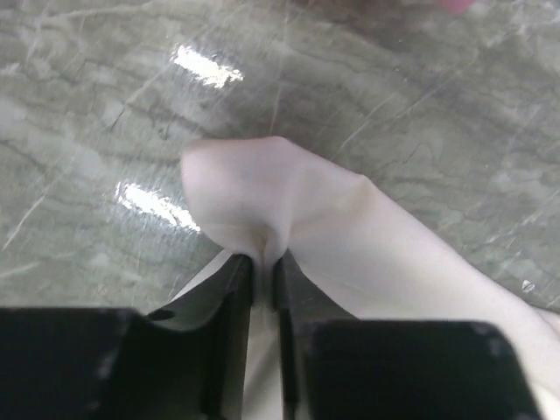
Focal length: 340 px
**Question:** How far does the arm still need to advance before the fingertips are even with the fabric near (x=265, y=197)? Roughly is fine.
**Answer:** ~1 cm

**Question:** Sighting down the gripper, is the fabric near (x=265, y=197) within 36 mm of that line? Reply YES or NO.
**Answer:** YES

